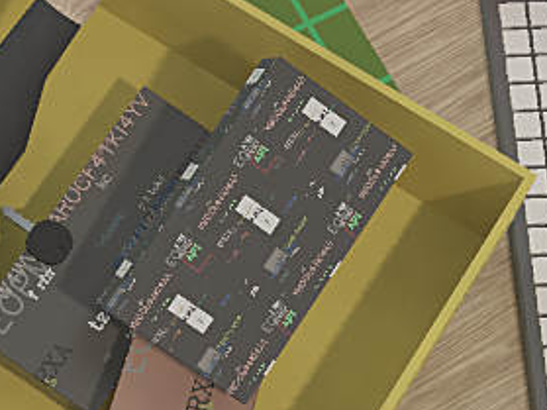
Query: Depth reading at the box at <255, 228>? No need to be exact.
Result: ~936 millimetres
Query: Estimate the distance from the camera to the key at <44, 238>. No need to be exact.
Result: ~1014 millimetres
Query: In this picture, how far from the camera is pixel <500, 93>? No need to be exact.
Result: ~1110 millimetres
Query: Let me check the distance from the key at <44, 238> to the box at <255, 228>. No need to be exact.
Result: ~146 millimetres
Query: What is the Euclidean distance between pixel <526, 163> and pixel <502, 222>? No need to be exact.
Result: ~133 millimetres
